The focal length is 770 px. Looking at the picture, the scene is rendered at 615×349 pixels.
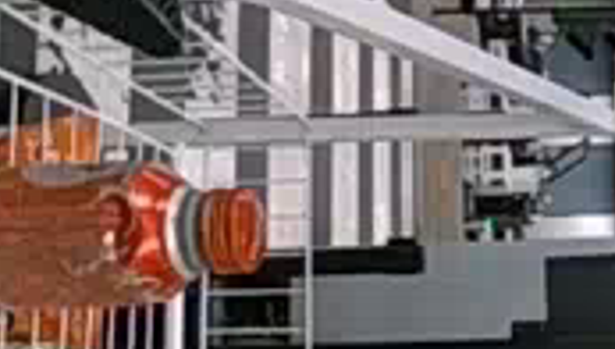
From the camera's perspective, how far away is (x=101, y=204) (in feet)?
1.143

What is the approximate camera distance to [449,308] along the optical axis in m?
2.162

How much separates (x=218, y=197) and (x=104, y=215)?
0.046 metres

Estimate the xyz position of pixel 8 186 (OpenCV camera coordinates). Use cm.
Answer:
(-12.4, 0.7, 36.7)

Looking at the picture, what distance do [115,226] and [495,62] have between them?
215 mm

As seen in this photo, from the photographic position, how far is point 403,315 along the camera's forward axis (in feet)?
7.190

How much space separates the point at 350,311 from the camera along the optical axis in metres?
2.234

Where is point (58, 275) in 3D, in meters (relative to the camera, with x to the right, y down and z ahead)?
(-0.102, 0.044, 0.353)

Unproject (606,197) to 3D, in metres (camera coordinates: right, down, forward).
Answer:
(3.084, 0.221, 7.604)

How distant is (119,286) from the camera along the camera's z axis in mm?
351

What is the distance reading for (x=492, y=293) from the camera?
2149 millimetres

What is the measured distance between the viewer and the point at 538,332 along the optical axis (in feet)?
4.294

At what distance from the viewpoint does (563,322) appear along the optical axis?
1.319 meters

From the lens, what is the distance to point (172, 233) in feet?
1.144

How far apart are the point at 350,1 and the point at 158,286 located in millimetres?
150
